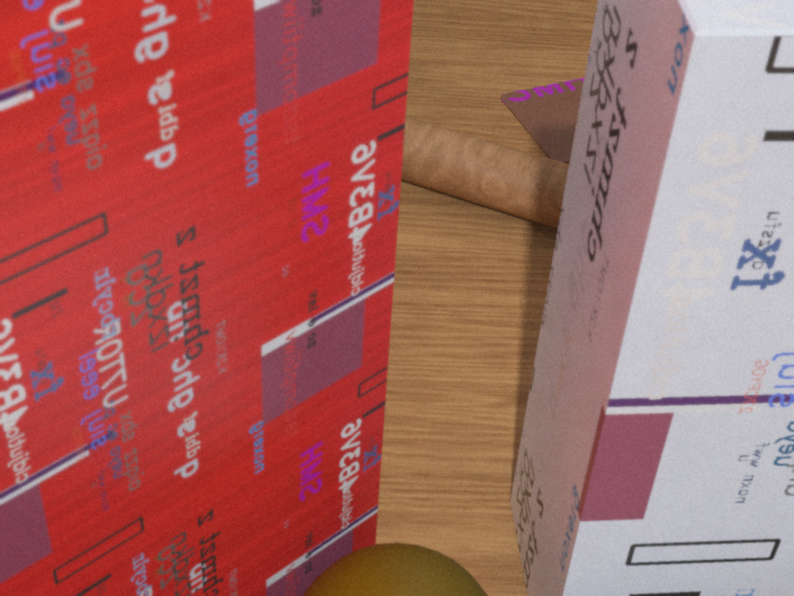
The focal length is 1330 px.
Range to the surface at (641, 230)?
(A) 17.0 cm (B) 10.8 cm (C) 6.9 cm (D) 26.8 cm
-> (D)
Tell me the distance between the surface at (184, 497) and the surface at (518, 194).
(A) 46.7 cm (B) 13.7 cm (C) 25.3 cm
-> (C)
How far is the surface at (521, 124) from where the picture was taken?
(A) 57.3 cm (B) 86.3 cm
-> (A)
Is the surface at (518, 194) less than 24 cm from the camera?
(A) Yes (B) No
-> (B)
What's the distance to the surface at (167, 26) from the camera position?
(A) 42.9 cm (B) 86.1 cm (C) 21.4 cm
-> (C)
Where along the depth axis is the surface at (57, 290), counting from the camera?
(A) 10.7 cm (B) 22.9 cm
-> (B)
